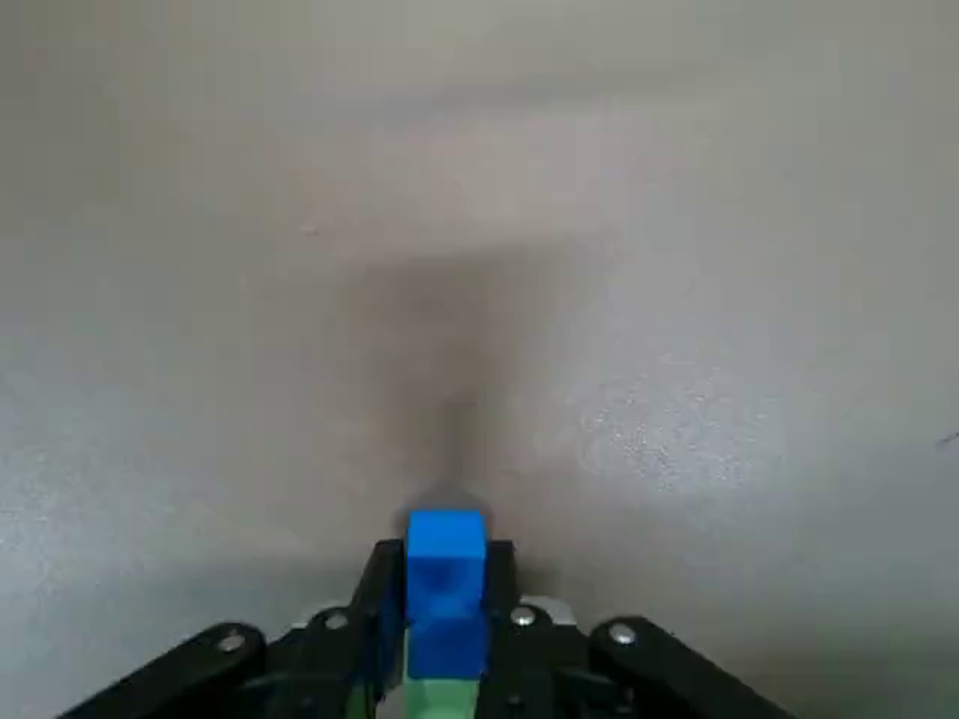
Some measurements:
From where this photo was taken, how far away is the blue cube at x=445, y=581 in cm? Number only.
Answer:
13.3
